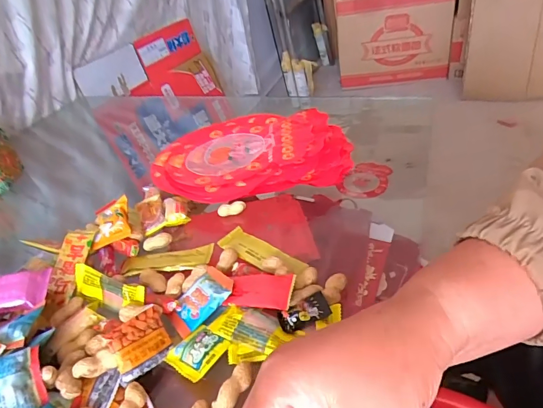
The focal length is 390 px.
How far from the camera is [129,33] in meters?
1.04

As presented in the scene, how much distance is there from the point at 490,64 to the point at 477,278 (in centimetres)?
149.6

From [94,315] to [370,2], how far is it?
1.49 m

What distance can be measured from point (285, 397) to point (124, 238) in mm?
305

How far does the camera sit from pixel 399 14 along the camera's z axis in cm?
146.9

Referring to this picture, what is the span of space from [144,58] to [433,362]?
3.581ft

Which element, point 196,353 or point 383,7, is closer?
point 196,353

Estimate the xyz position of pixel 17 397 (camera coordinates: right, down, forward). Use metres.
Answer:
(-0.182, 0.138, 0.276)

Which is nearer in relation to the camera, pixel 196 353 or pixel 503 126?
pixel 196 353

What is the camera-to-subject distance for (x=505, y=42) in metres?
1.38

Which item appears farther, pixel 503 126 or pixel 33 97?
pixel 503 126

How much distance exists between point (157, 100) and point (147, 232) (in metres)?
0.73

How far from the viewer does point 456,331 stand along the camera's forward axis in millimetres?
202

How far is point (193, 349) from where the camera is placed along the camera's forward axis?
0.32 meters

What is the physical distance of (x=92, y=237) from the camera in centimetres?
42.4

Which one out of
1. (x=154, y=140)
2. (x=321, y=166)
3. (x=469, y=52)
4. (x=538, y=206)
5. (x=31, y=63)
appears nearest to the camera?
(x=538, y=206)

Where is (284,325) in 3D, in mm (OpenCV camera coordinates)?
(11, 101, 320)

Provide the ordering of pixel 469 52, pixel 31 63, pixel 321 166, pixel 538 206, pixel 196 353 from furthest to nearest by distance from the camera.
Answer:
1. pixel 469 52
2. pixel 31 63
3. pixel 321 166
4. pixel 196 353
5. pixel 538 206

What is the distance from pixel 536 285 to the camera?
0.22 m

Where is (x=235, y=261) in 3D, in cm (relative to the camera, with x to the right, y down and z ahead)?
(-3.7, 5.9, 39.5)

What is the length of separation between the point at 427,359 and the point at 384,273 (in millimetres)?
731

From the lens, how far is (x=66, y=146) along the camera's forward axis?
88.1 cm

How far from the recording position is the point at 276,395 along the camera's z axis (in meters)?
0.18
